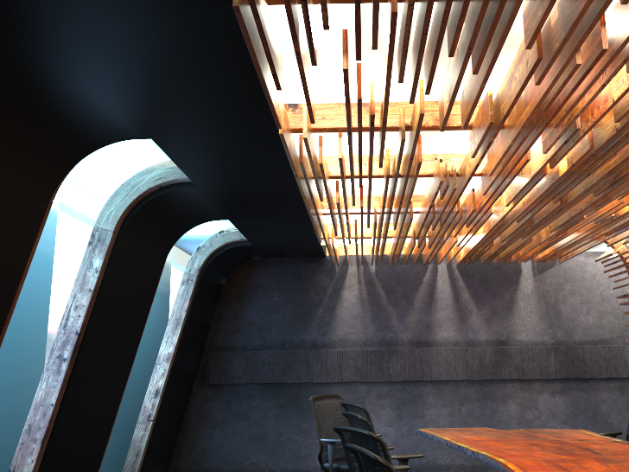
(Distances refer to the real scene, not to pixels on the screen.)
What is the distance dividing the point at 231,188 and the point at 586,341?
21.6ft

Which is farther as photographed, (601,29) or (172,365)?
(172,365)

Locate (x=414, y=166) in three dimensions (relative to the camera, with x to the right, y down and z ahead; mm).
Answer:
(754, -525, 5676)

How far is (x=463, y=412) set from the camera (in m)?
10.8

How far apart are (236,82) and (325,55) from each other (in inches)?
44.3

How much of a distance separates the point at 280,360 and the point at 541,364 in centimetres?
371

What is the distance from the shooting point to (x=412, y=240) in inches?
365

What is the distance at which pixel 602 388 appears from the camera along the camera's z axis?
10.8 metres

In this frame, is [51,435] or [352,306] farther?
[352,306]

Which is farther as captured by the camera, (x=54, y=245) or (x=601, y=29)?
(x=54, y=245)

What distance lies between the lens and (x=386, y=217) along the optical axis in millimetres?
7817

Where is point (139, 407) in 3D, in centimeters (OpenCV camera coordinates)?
(-251, 245, 1142)

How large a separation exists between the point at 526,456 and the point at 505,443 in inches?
39.4

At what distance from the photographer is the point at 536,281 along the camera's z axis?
11047mm

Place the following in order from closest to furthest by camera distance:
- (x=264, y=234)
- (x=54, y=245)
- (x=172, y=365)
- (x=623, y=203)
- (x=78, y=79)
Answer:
(x=78, y=79) < (x=623, y=203) < (x=54, y=245) < (x=264, y=234) < (x=172, y=365)

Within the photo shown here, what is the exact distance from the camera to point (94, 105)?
444 centimetres

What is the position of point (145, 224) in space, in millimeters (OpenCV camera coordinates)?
(-1523, -113, 6968)

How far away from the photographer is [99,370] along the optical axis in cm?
699

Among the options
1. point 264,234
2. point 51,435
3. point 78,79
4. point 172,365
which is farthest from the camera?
point 172,365

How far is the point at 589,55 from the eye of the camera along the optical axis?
11.4 feet

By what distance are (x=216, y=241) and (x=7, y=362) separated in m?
3.15

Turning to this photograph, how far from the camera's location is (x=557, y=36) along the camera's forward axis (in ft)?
10.7

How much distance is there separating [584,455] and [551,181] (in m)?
2.22
